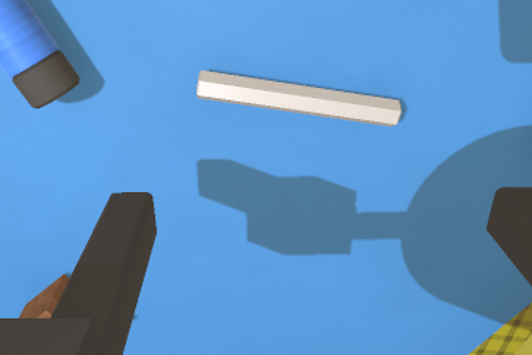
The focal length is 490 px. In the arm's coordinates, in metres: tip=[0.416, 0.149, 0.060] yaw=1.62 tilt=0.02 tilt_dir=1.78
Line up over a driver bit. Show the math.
Driver bit: pixel (298, 99)
Where the gripper would land: (302, 153)
Error right in the picture ~ -0.003 m
Error up in the picture ~ 0.022 m
Picture right, in the arm's axes = (cos(yaw), sin(yaw)) = (cos(1.62), sin(1.62)) = (-0.049, 0.999)
Picture up, in the arm's axes = (-sin(yaw), cos(yaw)) = (-0.999, -0.049)
Move = error right * picture right + error up * picture up = -0.003 * (-0.049, 0.999) + 0.022 * (-0.999, -0.049) = (-0.022, -0.004) m
Goal = tip + move = (0.416, 0.149) + (-0.022, -0.004) = (0.394, 0.145) m
Distance to move = sqrt((-0.022)**2 + (-0.004)**2) = 0.022 m
Already lined up (within 0.02 m)? 0.022 >= 0.02, so no
